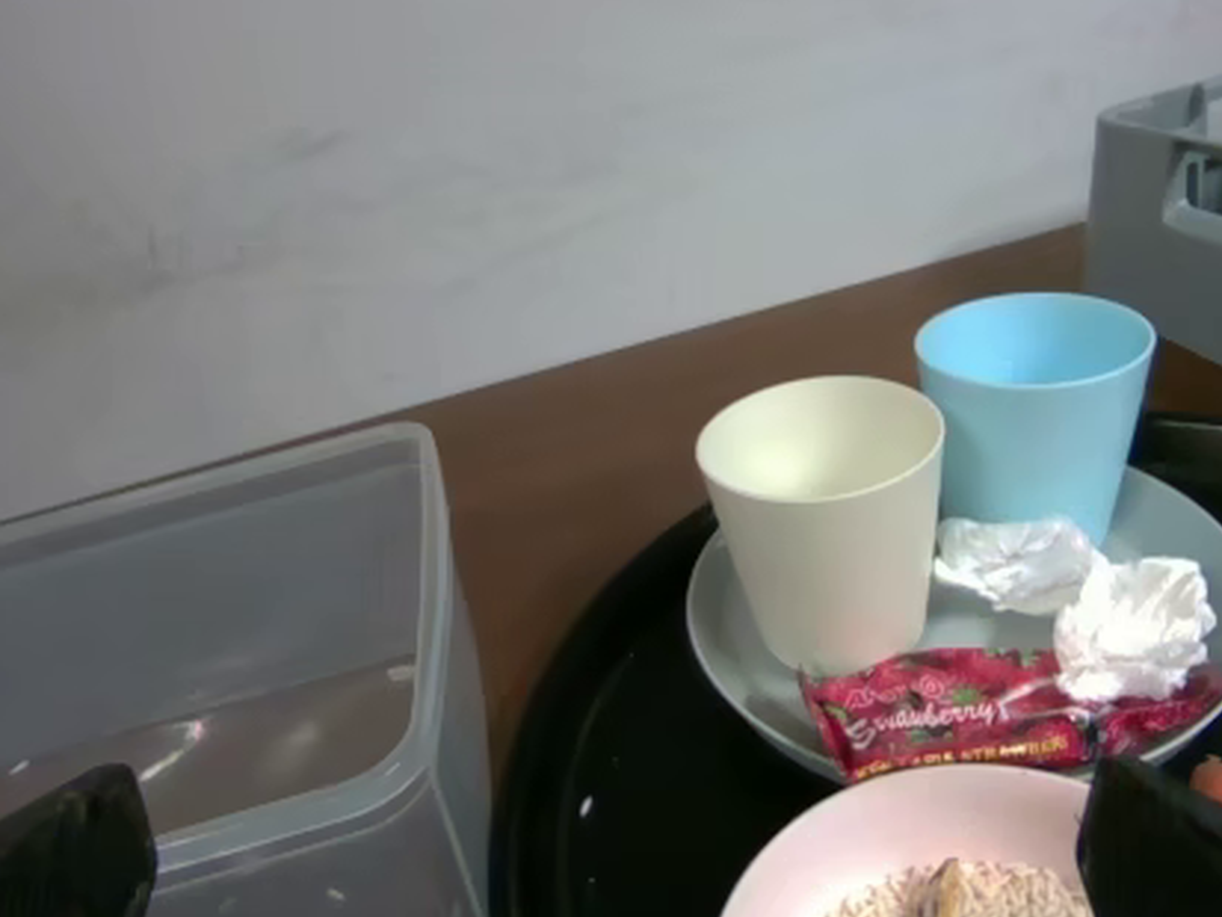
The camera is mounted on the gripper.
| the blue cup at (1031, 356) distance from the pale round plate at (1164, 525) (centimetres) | 7.8 |
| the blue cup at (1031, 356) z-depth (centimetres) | 35.6 |
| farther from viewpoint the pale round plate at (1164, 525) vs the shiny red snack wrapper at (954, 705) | pale round plate |
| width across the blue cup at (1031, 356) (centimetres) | 6.8 |
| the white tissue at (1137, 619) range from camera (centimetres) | 30.3 |
